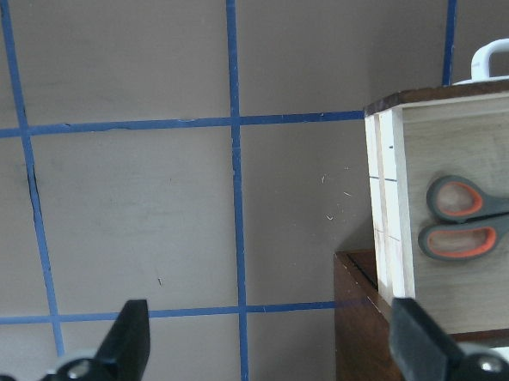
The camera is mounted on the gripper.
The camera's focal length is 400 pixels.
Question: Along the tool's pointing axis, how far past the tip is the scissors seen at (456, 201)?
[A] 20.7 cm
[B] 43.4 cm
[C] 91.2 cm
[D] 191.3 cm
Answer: [A] 20.7 cm

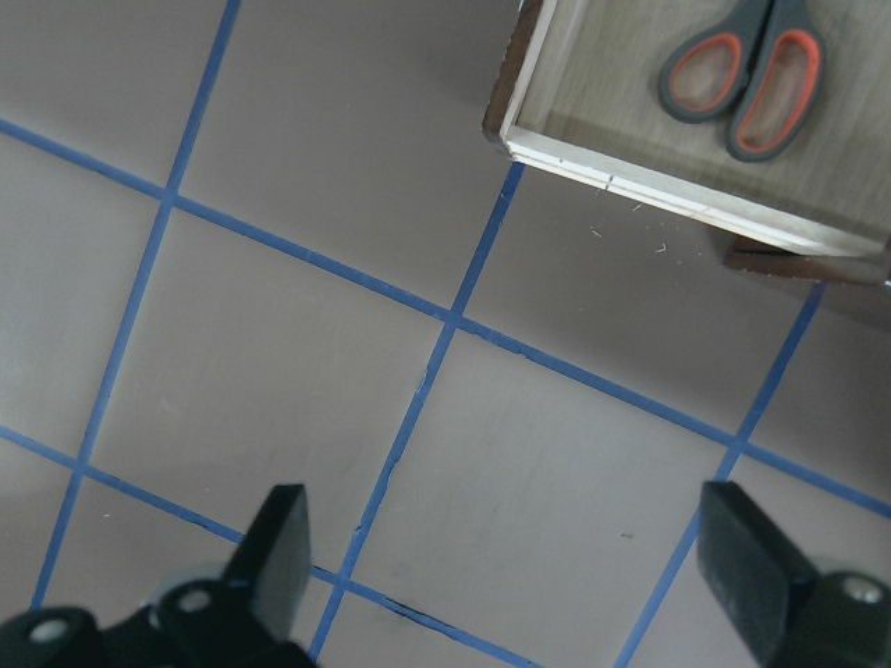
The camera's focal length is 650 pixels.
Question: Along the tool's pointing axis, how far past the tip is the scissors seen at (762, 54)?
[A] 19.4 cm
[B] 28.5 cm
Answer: [A] 19.4 cm

